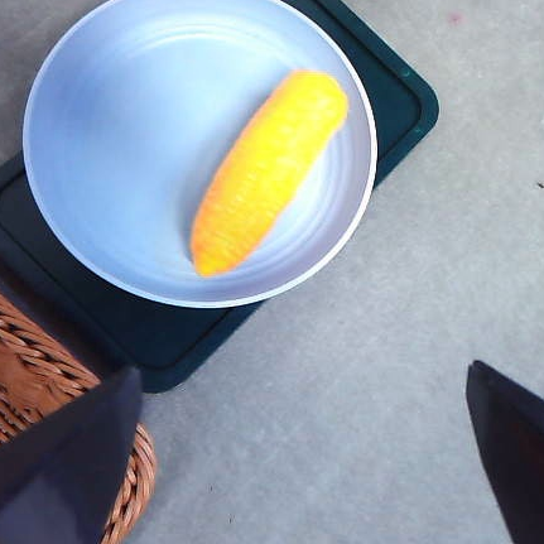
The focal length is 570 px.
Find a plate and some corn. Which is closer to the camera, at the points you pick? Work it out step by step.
Plate: at (131, 102), depth ≈ 36.1 cm
Corn: at (269, 169), depth ≈ 31.6 cm
Depths: 31.6 < 36.1
Closer: corn
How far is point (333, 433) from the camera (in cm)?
33.6
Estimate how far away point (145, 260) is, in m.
0.330
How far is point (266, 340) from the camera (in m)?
0.343
